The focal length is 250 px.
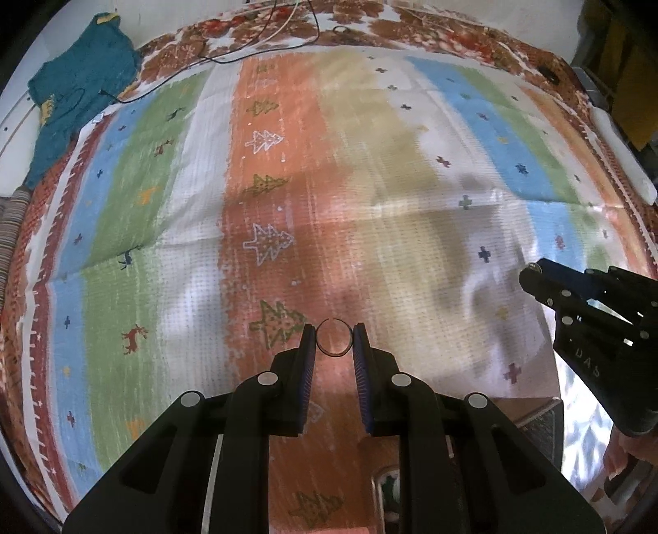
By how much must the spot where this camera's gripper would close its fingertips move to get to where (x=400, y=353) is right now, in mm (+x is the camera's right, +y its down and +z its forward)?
(51, 28, 48)

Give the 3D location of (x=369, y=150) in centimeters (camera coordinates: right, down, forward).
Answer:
(3.9, -12.8, 24.7)

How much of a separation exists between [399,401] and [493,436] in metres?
0.032

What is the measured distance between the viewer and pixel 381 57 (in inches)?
13.64

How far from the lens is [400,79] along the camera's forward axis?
315mm

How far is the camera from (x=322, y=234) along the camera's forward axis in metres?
0.211

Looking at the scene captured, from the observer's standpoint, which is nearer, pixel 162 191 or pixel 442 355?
pixel 442 355

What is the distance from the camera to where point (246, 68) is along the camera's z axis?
1.034 feet

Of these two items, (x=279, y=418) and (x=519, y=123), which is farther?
(x=519, y=123)

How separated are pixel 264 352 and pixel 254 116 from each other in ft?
0.897

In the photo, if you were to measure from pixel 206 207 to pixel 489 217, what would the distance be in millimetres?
280

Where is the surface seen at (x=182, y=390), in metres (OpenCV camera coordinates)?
(-0.116, 0.092, 0.154)

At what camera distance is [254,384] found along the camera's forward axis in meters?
0.070

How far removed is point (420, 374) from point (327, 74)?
412 mm

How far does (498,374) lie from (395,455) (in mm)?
112

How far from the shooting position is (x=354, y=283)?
0.198m

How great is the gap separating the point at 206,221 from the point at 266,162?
0.285ft

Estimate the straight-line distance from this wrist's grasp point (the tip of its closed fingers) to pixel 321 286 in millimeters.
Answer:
69

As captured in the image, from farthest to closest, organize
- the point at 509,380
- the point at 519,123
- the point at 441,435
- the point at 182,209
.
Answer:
the point at 519,123
the point at 182,209
the point at 509,380
the point at 441,435

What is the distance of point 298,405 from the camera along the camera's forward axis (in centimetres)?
6.6

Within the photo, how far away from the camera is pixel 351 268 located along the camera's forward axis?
20.2cm

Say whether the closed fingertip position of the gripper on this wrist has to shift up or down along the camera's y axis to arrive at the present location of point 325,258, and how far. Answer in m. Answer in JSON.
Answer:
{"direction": "up", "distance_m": 0.045}

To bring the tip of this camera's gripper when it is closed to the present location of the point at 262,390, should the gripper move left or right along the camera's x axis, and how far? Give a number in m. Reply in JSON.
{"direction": "left", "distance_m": 0.021}

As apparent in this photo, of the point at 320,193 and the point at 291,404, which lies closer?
the point at 291,404

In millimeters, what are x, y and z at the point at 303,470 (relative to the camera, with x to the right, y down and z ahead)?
(-21, 142, 138)

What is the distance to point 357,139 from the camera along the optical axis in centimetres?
25.3

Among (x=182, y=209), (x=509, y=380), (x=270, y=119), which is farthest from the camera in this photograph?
(x=270, y=119)
